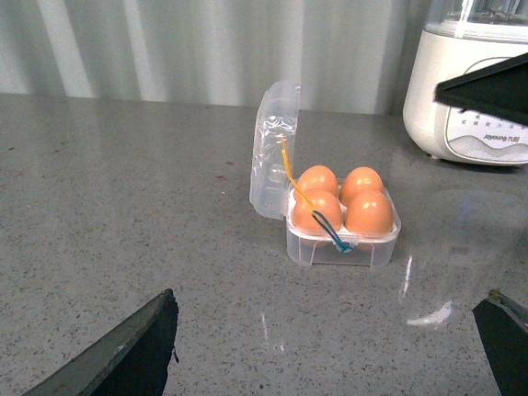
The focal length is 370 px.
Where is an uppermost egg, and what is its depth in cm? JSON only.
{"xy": [362, 178], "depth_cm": 35.0}
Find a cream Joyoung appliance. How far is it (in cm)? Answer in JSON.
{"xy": [469, 36], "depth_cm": 45.8}
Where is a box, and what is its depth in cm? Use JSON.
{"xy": [270, 188], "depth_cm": 30.0}
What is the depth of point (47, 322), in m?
0.26
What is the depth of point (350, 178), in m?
0.36
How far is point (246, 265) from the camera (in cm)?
32.5
